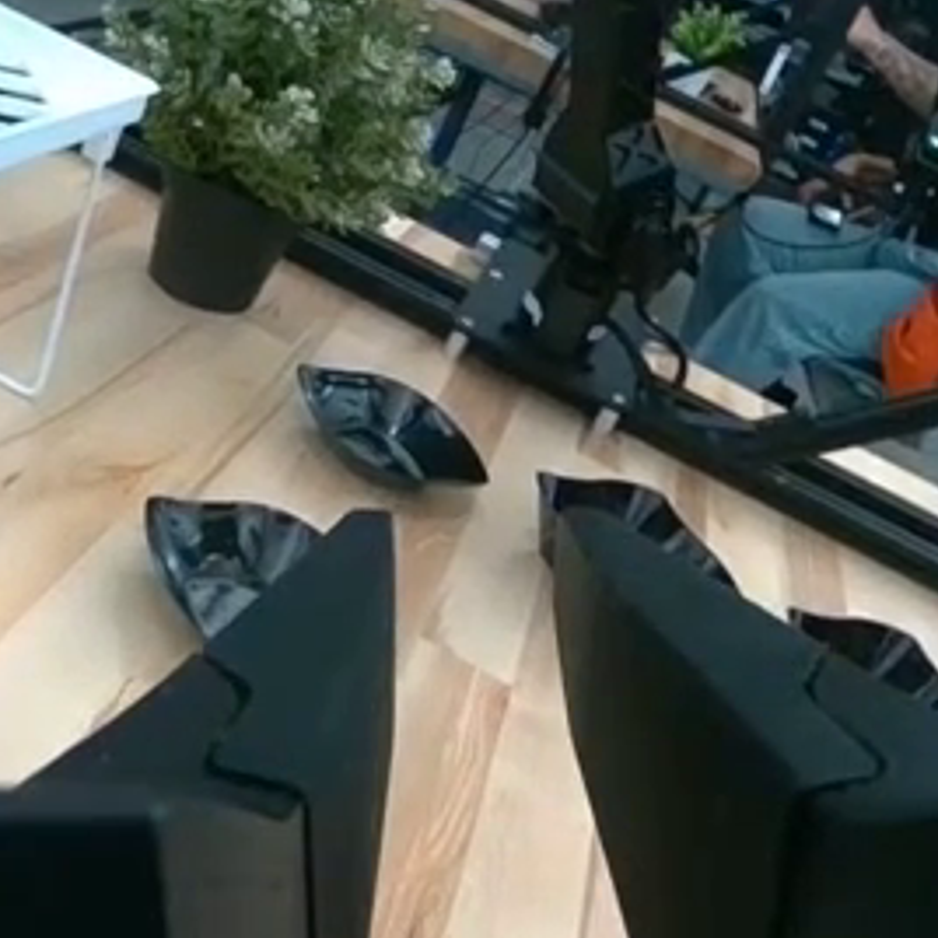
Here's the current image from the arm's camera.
The length of the rounder dark plate at (x=397, y=442) is what? -> 10.4 centimetres.
Depth reading at the rounder dark plate at (x=397, y=442)? -> 56.7 centimetres.
